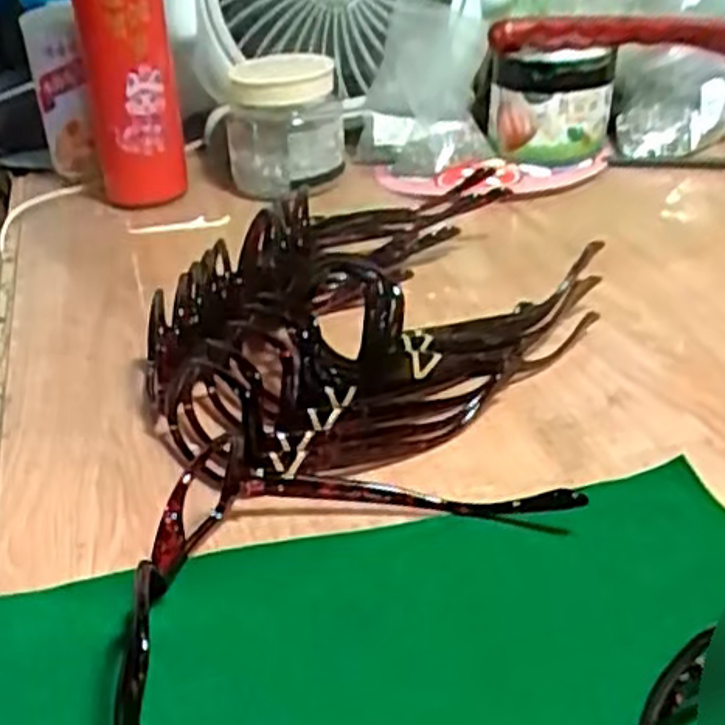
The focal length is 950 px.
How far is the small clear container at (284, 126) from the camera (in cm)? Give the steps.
Edges: (279, 53), (279, 198)
True size ≈ 11.2 cm
Size in the image = 198 - 53 = 145 px
Distance = focal length × true size / size in the image = 950 × 11.2 / 145 = 73.4 cm
